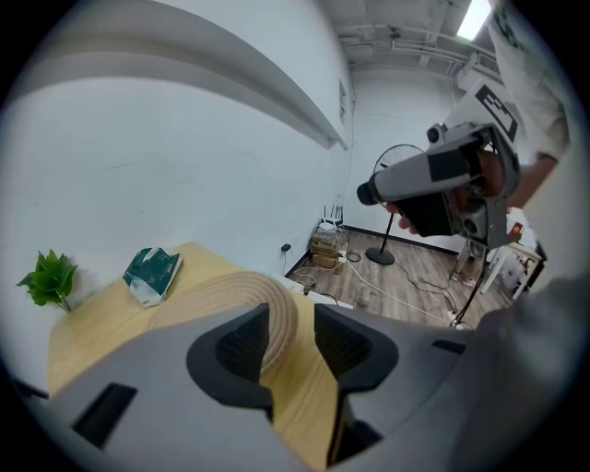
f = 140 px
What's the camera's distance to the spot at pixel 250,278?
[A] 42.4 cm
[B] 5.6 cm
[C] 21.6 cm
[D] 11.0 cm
C
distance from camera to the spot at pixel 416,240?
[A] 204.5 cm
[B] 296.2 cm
A
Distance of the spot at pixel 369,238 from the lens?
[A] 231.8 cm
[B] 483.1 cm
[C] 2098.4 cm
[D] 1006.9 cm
A
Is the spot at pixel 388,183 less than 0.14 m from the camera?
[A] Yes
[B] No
A
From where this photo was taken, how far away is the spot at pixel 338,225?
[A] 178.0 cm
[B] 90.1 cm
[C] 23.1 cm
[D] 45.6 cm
A
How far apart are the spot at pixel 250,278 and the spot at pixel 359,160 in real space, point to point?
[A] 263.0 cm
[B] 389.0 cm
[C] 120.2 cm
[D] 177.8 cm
A
